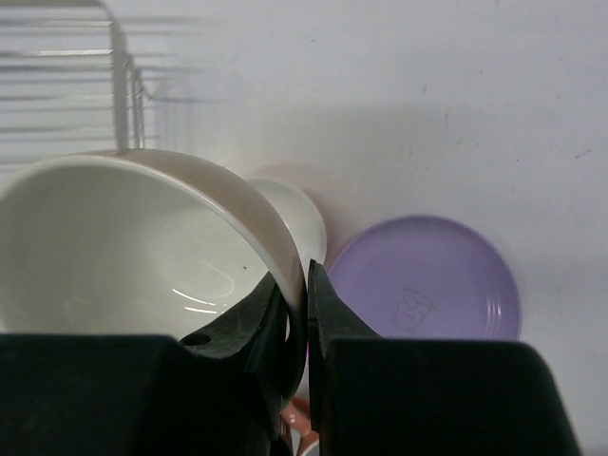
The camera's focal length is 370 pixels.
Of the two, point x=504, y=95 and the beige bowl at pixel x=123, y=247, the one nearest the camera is the beige bowl at pixel x=123, y=247.
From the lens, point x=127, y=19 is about 14.7 inches away.
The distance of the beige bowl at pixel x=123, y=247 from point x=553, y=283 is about 16.1 inches.
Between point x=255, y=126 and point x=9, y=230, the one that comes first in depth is point x=9, y=230.
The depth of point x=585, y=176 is 15.4 inches.
